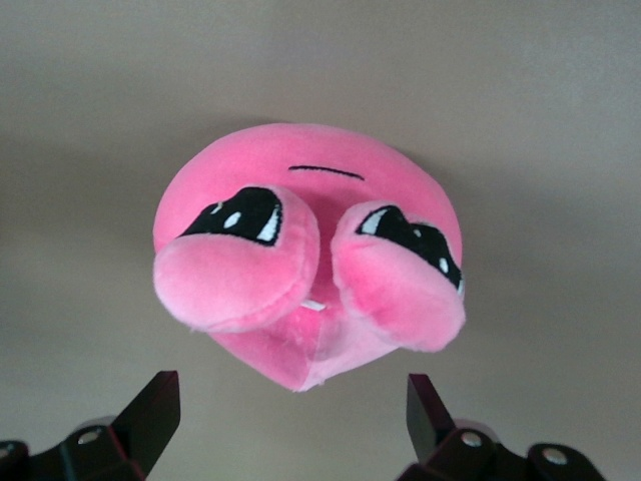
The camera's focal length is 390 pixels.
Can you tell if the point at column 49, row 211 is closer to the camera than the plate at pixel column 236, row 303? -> Not in the image.
